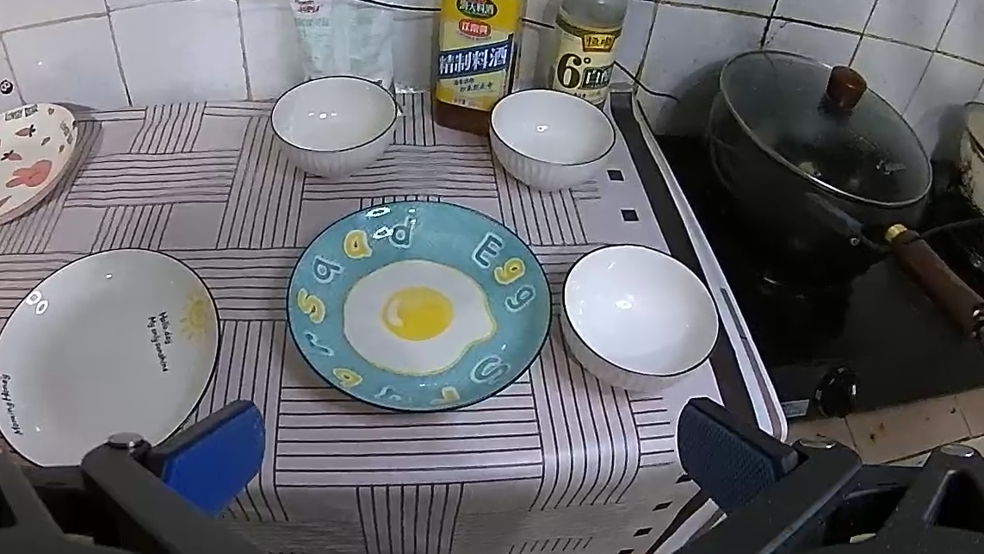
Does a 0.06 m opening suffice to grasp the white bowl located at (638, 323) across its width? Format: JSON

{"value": false}

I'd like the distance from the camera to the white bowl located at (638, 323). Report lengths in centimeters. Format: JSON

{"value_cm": 48.7}

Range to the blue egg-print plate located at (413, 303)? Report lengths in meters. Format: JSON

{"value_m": 0.498}

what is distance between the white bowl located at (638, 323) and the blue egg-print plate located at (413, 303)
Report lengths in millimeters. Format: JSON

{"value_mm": 177}

